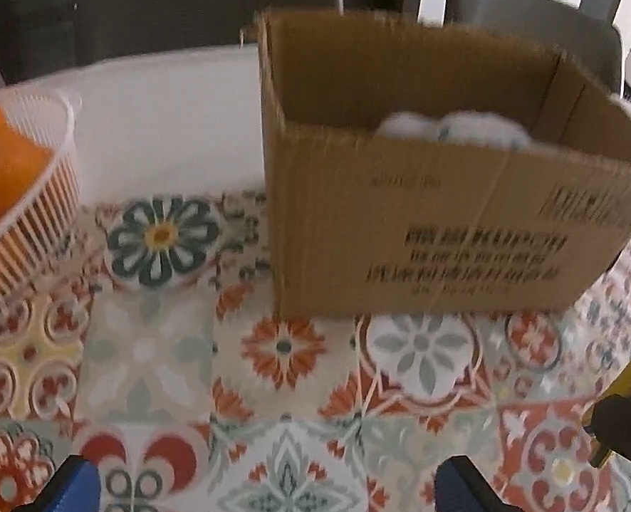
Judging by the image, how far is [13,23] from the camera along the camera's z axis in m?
1.143

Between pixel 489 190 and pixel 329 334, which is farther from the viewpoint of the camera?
pixel 329 334

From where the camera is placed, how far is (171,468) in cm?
22.3

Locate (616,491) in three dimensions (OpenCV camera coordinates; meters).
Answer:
(0.222, 0.150, 0.224)

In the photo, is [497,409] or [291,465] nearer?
[291,465]

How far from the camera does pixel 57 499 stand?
2.92 inches

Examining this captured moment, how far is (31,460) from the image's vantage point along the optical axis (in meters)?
0.214

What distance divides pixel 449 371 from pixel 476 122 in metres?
0.169

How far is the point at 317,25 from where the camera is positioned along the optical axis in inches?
10.35

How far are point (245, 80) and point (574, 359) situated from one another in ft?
1.428

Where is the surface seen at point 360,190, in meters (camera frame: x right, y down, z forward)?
(0.020, -0.029, 0.194)

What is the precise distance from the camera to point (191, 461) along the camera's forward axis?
0.227 m

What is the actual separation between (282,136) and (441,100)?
19.7 centimetres

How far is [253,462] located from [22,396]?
6.66 inches

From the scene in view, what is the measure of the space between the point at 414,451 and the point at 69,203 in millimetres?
317

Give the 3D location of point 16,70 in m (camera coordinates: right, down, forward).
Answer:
(-1.097, -0.788, 1.297)

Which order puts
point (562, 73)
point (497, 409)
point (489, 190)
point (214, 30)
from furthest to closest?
point (214, 30) → point (562, 73) → point (497, 409) → point (489, 190)

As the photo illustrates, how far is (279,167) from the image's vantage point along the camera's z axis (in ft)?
0.598

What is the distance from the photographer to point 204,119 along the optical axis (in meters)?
0.428

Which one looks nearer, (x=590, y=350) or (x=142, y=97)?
(x=590, y=350)

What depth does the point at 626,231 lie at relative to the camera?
22.2 cm

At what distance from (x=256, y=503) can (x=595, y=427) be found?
0.181m

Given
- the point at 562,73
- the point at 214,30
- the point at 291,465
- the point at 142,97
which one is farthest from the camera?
the point at 214,30
